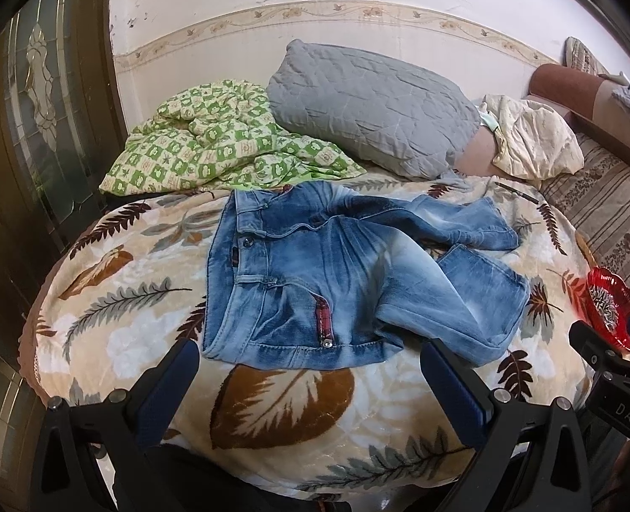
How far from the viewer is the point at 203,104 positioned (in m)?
0.607

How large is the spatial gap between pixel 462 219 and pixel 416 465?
432 millimetres

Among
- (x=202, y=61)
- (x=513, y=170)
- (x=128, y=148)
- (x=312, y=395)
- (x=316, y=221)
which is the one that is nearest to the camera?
(x=312, y=395)

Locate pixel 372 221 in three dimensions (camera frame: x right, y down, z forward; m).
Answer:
(0.087, -0.053, 0.383)

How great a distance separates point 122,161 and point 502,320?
33.46 inches

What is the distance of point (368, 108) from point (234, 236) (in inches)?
18.11

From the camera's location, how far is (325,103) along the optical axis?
0.585 m

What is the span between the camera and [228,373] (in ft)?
0.790

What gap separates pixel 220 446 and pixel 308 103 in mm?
718

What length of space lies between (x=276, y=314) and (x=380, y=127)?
1.672 ft

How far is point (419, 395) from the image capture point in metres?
0.219

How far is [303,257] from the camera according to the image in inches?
14.35

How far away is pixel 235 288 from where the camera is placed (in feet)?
0.971

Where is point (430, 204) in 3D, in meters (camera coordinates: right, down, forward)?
(0.234, -0.105, 0.482)

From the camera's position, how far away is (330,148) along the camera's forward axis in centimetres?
60.8

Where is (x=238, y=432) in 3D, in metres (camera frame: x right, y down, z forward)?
(-0.072, 0.169, 0.199)

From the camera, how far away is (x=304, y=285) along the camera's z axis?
0.305m

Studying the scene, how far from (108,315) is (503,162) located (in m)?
1.044

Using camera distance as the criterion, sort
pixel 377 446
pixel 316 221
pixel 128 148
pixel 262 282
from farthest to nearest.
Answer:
pixel 128 148, pixel 316 221, pixel 262 282, pixel 377 446

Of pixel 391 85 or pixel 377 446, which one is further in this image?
pixel 391 85

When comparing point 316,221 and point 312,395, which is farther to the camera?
point 316,221

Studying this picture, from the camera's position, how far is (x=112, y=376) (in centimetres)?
22.1

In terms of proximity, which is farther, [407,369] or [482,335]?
[407,369]
